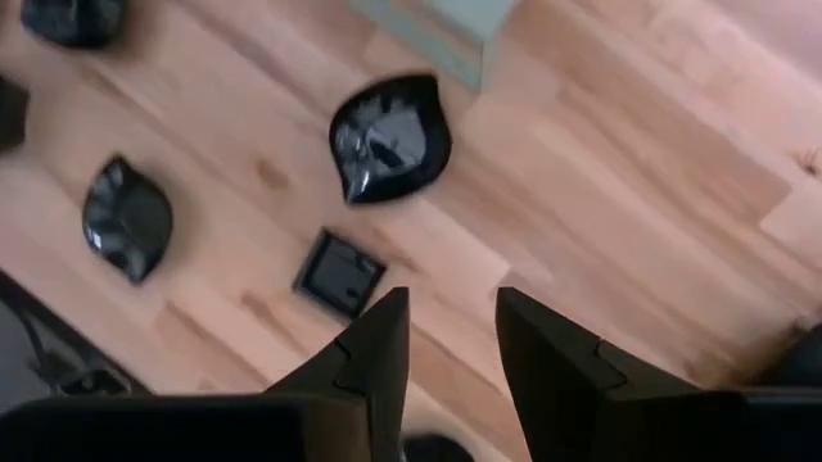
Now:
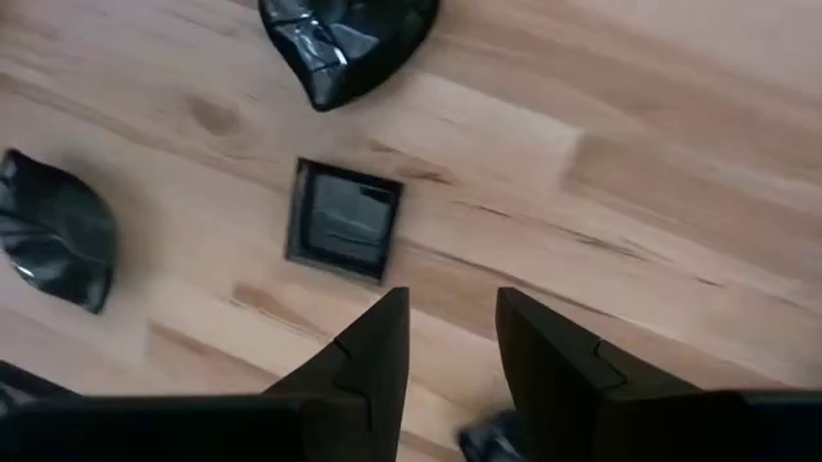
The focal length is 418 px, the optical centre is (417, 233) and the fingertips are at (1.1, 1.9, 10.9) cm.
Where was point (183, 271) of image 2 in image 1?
[206, 271]
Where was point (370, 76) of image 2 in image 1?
[388, 193]
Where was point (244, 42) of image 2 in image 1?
[308, 137]
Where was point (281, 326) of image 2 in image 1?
[271, 333]
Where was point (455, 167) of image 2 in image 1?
[426, 265]
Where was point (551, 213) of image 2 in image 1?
[482, 314]
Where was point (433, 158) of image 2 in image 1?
[413, 255]
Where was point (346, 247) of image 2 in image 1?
[336, 293]
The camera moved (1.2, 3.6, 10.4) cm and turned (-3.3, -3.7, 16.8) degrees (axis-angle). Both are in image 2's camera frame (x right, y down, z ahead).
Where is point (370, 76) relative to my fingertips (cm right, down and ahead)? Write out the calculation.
Same point in image 1: (388, 193)
Lens distortion: small
Without the rotation = (388, 193) rotated by (3.3, 3.7, -16.8) degrees = (401, 175)
Shift in y = 175 - 76 = 99 px
Pixels from centre = 175 - 233 = -58 px
Depth = (focal length * move down - pixels from centre * move ahead) / shift = (418 * 3.6 - (-58) * 10.4) / 99 = (1504.8 - (-603.2)) / 99 = 2108 / 99 = 21.3 cm
Right of the camera = (x - centre x) * depth / focal length = (370 - 417) * 21.3 / 418 = -2.4 cm
Down from the camera = (y - centre y) * depth / focal length = (76 - 233) * 21.3 / 418 = -8.0 cm
Offset = (right, down, depth) - fingertips = (-2.4, -8.0, 21.3) - (1.1, 1.9, 10.9) = (-3.5, -9.9, 10.4) cm
Would closing now pinch that exact spot? no
